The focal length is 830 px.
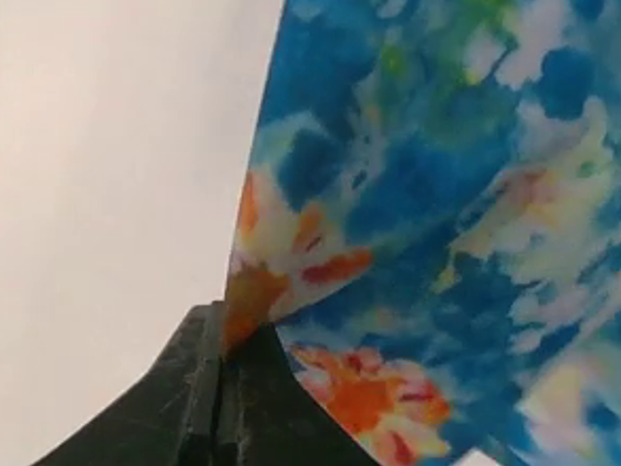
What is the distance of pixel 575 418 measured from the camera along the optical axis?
0.211 m

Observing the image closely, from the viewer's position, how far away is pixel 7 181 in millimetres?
254

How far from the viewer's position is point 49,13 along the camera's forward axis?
9.06 inches

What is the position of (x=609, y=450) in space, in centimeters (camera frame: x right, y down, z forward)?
(7.5, 5.4, 21.1)

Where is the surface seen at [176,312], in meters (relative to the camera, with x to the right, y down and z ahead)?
(-0.040, 0.024, 0.248)

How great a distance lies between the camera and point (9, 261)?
0.264 m

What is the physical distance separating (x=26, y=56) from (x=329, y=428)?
0.184 m

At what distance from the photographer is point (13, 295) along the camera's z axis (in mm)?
268

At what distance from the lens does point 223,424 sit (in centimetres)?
9.2

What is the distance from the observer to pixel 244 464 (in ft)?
0.259

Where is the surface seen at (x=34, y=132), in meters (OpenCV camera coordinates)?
(-0.083, -0.030, 0.245)

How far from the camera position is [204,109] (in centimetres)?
22.3

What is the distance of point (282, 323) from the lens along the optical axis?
0.451 feet
